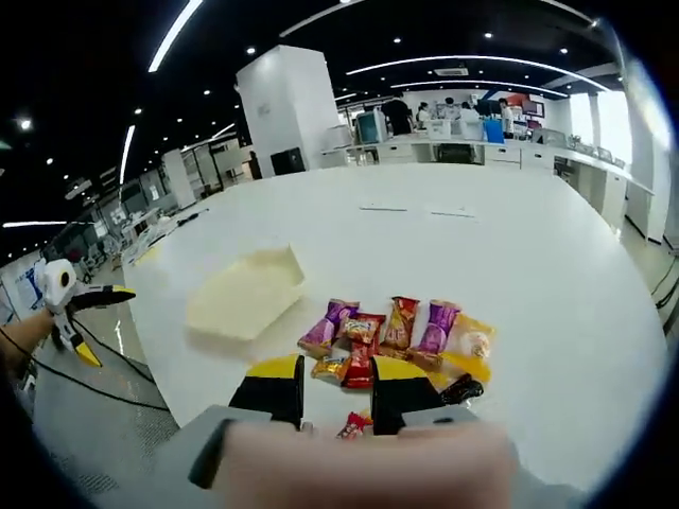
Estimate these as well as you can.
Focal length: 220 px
Say the depth of the snack packets seen at (395, 331). Measure in meters. No need to be exact.
0.2
For this image, is the camera closer to pixel (201, 164) or not, when compared with pixel (162, 361)? Write 1 for yes and 0 for no.
0
How far apart, point to point, are pixel (438, 101) and the snack packets seen at (395, 331)? Measure in meters. No need to be exact.
7.4
depth of pixel (360, 136)
Measure in meters. No need to be exact.
2.4
